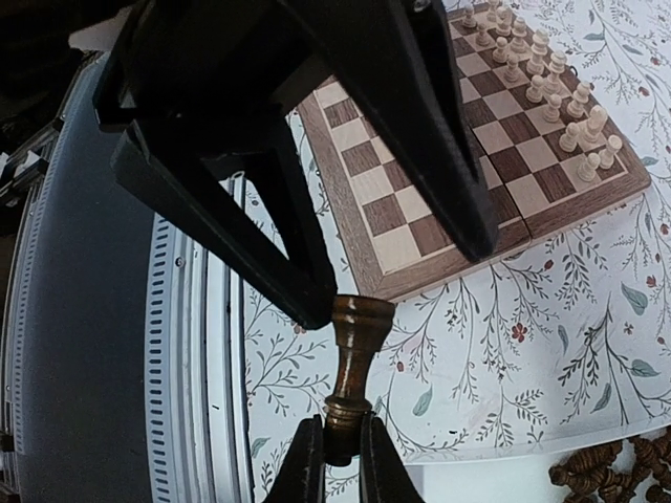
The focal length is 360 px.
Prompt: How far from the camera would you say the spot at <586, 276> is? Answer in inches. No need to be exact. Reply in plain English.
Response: The spot at <586, 276> sits about 10 inches away.

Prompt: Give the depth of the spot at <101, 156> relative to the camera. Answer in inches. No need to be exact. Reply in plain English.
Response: Roughly 19 inches from the viewpoint.

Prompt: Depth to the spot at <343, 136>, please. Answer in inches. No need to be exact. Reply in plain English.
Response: Its depth is about 13 inches.

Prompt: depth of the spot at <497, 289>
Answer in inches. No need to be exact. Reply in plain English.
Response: Estimated at 11 inches.

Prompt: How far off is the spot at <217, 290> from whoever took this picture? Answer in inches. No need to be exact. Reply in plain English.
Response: Approximately 14 inches.

